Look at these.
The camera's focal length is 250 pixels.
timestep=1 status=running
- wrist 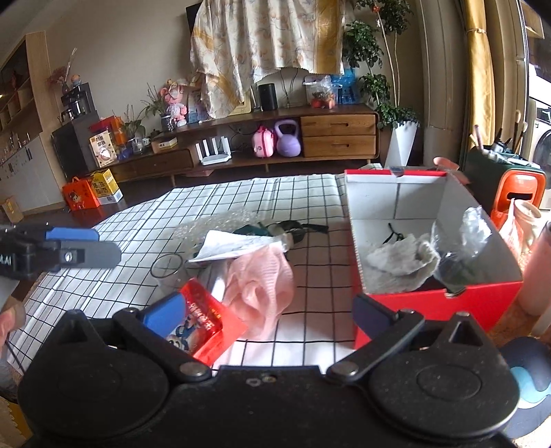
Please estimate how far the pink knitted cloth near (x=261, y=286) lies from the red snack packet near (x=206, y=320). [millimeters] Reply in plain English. The actual distance between the pink knitted cloth near (x=261, y=286) and the red snack packet near (x=206, y=320) is close to 81 millimeters.
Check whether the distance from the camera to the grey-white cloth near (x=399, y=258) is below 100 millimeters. No.
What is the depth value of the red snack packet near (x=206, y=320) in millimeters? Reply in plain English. From where the picture was taken, the red snack packet near (x=206, y=320) is about 297 millimeters away.
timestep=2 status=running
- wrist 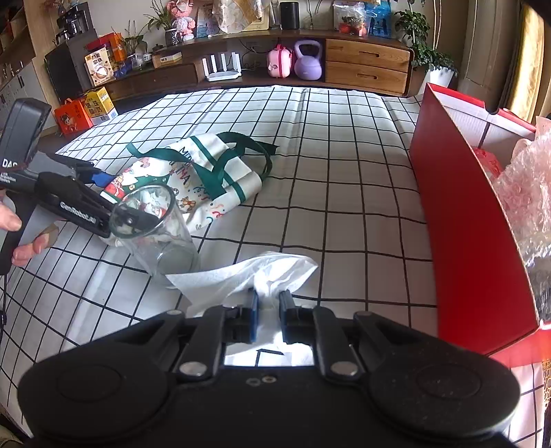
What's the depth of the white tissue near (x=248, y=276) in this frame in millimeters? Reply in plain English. In this image, the depth of the white tissue near (x=248, y=276) is roughly 136 millimeters.
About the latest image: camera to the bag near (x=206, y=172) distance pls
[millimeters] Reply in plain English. The range from the camera to the bag near (x=206, y=172) is 258 millimeters.
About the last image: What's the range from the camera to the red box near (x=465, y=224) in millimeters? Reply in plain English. The photo places the red box near (x=465, y=224) at a depth of 146 millimeters.
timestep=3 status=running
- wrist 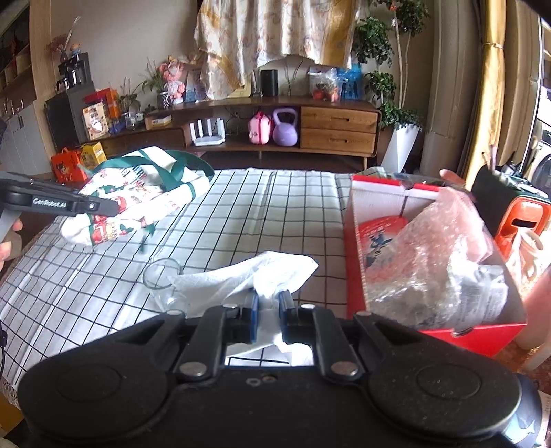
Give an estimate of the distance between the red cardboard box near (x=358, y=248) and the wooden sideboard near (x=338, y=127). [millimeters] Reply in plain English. The estimated distance from the wooden sideboard near (x=338, y=127) to the red cardboard box near (x=358, y=248) is 1483 millimeters.
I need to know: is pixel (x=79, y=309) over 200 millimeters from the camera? Yes.
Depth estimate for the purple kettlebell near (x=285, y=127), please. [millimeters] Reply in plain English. The distance between the camera and the purple kettlebell near (x=285, y=127) comes out to 1616 millimeters.
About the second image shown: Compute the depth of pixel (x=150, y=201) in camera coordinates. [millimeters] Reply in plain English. The scene depth at pixel (x=150, y=201) is 186 millimeters.
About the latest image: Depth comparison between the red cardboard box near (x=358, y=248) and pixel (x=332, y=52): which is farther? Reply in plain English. Comparing how far the red cardboard box near (x=358, y=248) and pixel (x=332, y=52) are from the camera, the farther is pixel (x=332, y=52).
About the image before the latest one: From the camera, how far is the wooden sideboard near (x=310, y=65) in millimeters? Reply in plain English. The photo places the wooden sideboard near (x=310, y=65) at a depth of 1285 millimeters.
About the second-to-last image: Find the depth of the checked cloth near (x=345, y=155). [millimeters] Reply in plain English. The scene depth at the checked cloth near (x=345, y=155) is 315 millimeters.
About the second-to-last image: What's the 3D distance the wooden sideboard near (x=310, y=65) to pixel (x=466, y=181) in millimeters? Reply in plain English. Measured in 3D, the distance from the wooden sideboard near (x=310, y=65) to pixel (x=466, y=181) is 1499 millimeters.
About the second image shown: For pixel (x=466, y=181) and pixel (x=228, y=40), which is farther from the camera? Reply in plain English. Of pixel (x=466, y=181) and pixel (x=228, y=40), the more distant from the viewpoint is pixel (x=228, y=40).
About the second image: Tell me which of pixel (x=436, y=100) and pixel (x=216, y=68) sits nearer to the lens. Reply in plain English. Depth-wise, of pixel (x=436, y=100) and pixel (x=216, y=68), the nearer is pixel (x=436, y=100).
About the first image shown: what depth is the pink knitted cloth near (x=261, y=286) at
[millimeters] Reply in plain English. From the lens, the pink knitted cloth near (x=261, y=286) is about 298 millimeters away.
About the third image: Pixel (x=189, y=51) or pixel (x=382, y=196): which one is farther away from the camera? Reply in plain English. Ranking pixel (x=189, y=51) and pixel (x=382, y=196) by depth, the farther comes out as pixel (x=189, y=51).
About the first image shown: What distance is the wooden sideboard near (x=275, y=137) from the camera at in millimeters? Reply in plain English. In camera coordinates, the wooden sideboard near (x=275, y=137) has a depth of 1755 millimeters.
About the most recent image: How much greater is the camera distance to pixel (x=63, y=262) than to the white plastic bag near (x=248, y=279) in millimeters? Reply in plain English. The offset in depth of pixel (x=63, y=262) relative to the white plastic bag near (x=248, y=279) is 285 millimeters.
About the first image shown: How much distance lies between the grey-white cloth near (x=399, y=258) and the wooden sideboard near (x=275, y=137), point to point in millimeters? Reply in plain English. The Euclidean distance from the grey-white cloth near (x=399, y=258) to the wooden sideboard near (x=275, y=137) measures 1616 millimeters.
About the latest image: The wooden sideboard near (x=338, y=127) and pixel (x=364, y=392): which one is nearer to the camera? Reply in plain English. Between the wooden sideboard near (x=338, y=127) and pixel (x=364, y=392), the one more in the foreground is pixel (x=364, y=392).
